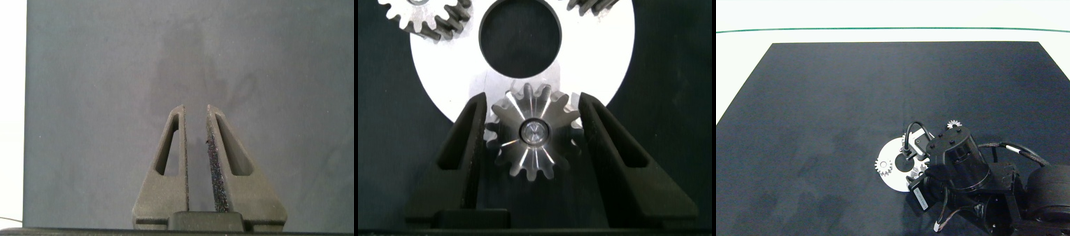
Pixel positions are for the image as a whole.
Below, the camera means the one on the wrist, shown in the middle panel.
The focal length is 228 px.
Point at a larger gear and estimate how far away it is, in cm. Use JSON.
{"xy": [533, 139], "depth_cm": 10.8}
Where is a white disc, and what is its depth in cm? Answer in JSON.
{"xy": [445, 61], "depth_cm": 14.1}
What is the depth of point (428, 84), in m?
0.143
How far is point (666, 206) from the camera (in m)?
0.064
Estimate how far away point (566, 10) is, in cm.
13.3
